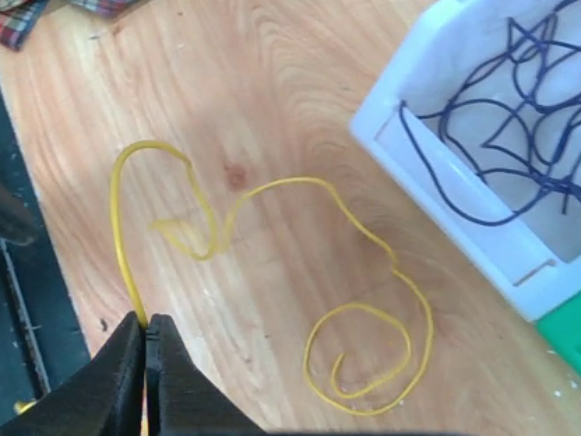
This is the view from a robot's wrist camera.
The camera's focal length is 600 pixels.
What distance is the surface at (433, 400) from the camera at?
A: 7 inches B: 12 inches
B

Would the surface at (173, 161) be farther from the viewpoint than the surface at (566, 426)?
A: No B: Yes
B

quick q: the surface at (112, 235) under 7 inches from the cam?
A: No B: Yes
A

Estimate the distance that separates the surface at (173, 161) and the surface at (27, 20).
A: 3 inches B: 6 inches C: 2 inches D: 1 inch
B

